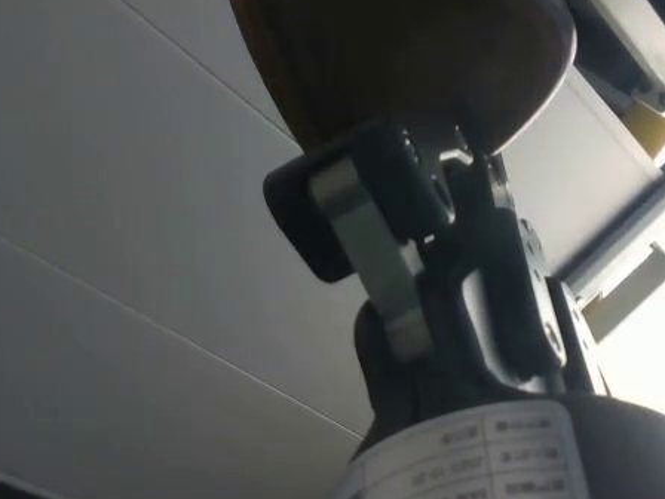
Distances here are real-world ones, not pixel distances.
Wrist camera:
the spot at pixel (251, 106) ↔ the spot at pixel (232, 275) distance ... 0.3 metres
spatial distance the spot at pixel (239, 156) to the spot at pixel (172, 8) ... 0.3 metres
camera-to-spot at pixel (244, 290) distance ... 1.6 metres
